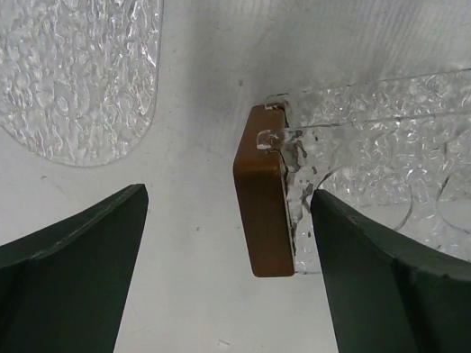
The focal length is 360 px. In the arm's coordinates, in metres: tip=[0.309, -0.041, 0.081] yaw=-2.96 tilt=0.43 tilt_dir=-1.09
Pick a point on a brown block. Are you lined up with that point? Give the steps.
Brown block: at (258, 168)
Where the gripper would land: (249, 130)
Offset right in the image ≈ 0.013 m
Offset up in the image ≈ 0.016 m, after correcting for the viewing angle (in raw pixels, the point is below the landing spot)
Image right, in the arm's axes = (cos(yaw), sin(yaw)) = (cos(-2.96), sin(-2.96)) = (-0.984, -0.181)
Image up, in the arm's axes = (-sin(yaw), cos(yaw)) = (0.181, -0.984)
Move = offset right · image right + offset up · image up = 0.013 · (-0.984, -0.181) + 0.016 · (0.181, -0.984) = (-0.010, -0.018) m
Target = tip + move = (0.309, -0.041) + (-0.010, -0.018) = (0.299, -0.059) m
Distance to move = √((-0.010)² + (-0.018)²) = 0.021 m
Lined up (within 0.02 m)? 0.021 ≥ 0.02, so no
